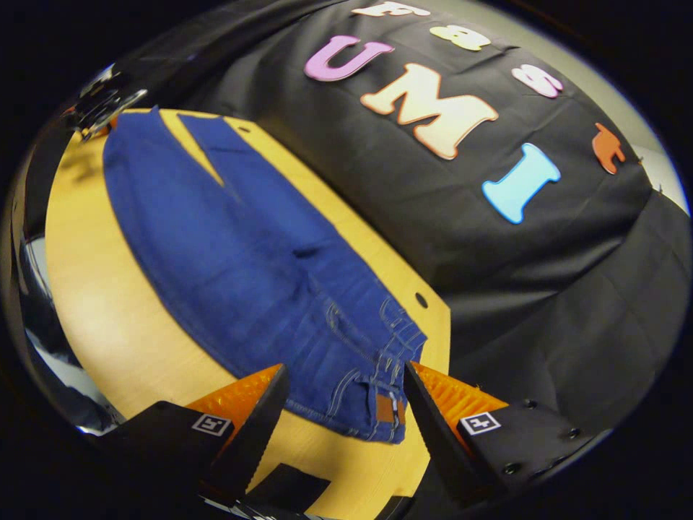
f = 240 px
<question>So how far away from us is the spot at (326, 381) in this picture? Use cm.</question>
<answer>23.8</answer>
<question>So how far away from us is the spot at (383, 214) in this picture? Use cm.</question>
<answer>69.7</answer>
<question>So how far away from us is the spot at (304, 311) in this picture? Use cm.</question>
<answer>30.2</answer>
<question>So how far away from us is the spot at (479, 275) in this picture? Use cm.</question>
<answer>69.1</answer>
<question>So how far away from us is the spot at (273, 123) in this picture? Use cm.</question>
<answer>69.1</answer>
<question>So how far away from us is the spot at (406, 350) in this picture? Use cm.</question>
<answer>37.7</answer>
